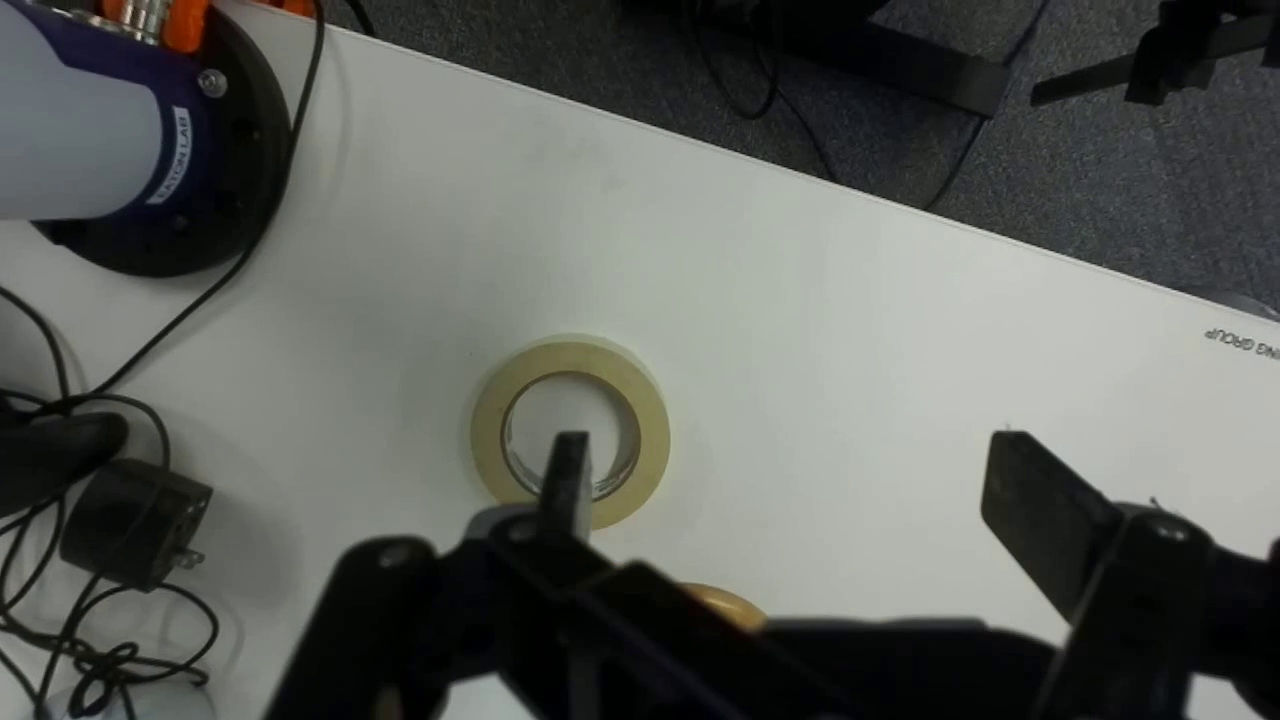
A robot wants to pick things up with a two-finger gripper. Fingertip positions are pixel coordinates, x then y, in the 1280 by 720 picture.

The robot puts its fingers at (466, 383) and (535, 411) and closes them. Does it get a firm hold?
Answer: Yes

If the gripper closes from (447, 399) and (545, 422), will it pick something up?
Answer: Yes

